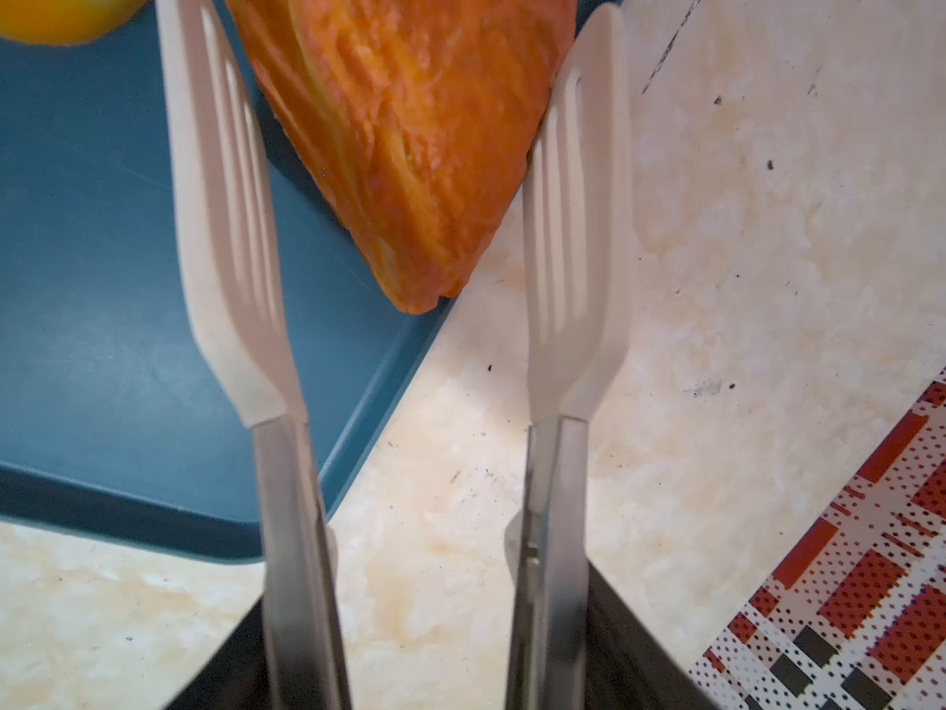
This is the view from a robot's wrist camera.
tool tip to the croissant along axis = 4 centimeters
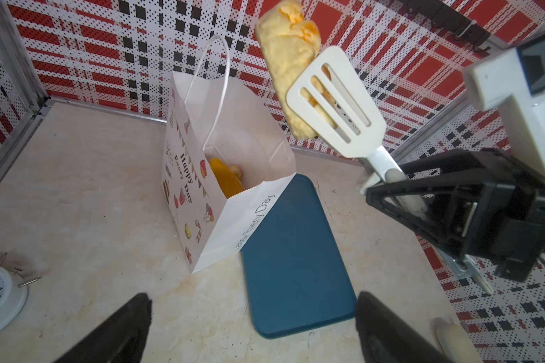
tool tip to the white paper bag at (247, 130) along axis = 32 centimeters
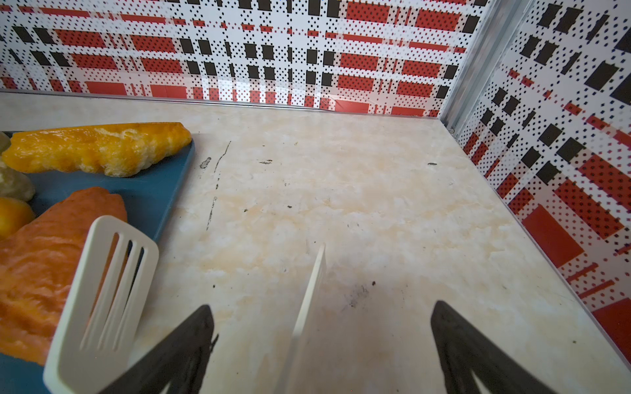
tool tip to the long orange pastry at (110, 149) along axis = 14 centimeters
